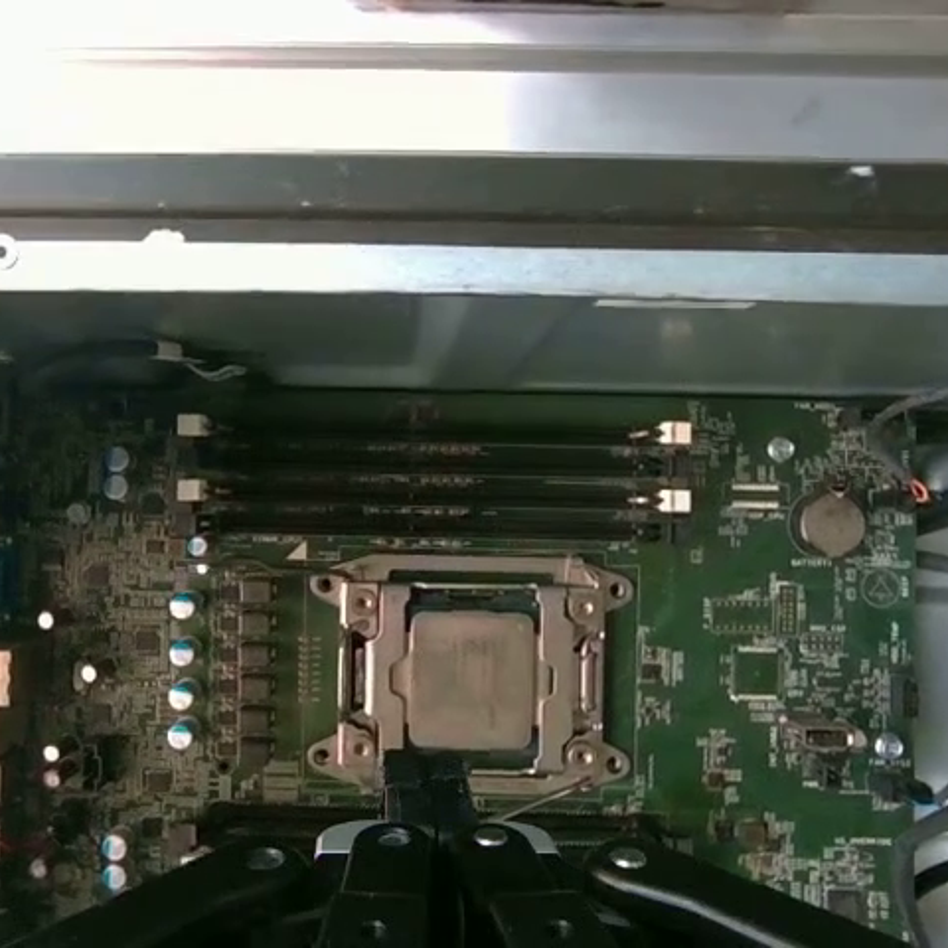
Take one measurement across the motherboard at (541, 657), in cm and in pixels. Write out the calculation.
Physical size ≈ 27.9 cm
Opposite edges: (46, 647), (909, 666)
Size in the image = √((909 - 46)² + (666 - 647)²) = 863 px
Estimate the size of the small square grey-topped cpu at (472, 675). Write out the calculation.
Physical size ≈ 4.3 cm
Opposite edges: (472, 611), (472, 749)
Size in the image = 749 - 611 = 138 px
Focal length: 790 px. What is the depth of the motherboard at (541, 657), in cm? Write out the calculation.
Depth = focal length · physical size / size in the image = 790 · 27.9 / 863 = 25.5 cm
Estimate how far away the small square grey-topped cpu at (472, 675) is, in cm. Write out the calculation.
Depth = focal length · physical size / size in the image = 790 · 4.3 / 138 = 24.6 cm
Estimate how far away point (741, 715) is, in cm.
25.0
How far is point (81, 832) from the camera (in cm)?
25.0
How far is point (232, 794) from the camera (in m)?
0.25
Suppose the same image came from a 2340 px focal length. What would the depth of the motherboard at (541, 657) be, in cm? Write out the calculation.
Depth = focal length · physical size / size in the image = 2340 · 27.9 / 863 = 75.7 cm
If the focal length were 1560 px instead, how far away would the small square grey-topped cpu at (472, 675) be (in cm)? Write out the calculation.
Depth = focal length · physical size / size in the image = 1560 · 4.3 / 138 = 48.6 cm
